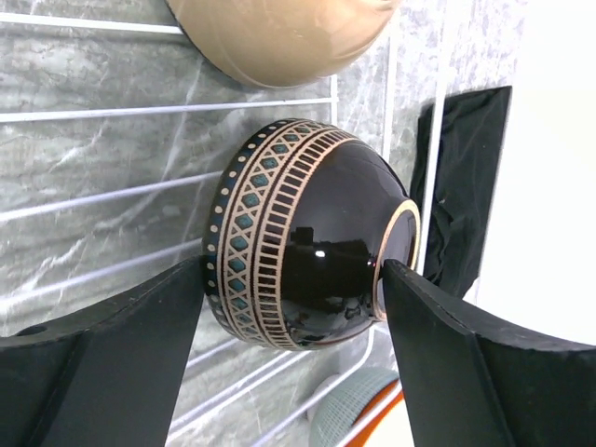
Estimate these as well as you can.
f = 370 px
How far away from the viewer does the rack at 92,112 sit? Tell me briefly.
Maybe 14.9 cm.
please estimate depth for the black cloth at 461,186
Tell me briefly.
Its depth is about 32.6 cm.
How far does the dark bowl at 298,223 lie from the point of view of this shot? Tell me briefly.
The camera is 12.5 cm from the dark bowl at 298,223.
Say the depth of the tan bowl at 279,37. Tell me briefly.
I'd say 13.4 cm.
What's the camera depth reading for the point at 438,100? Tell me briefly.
The point at 438,100 sits about 30.8 cm away.
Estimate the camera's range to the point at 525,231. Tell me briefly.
Estimated at 44.9 cm.
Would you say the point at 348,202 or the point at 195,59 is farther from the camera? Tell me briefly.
The point at 195,59, it's more distant.
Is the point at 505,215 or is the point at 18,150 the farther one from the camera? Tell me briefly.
The farther one is the point at 505,215.
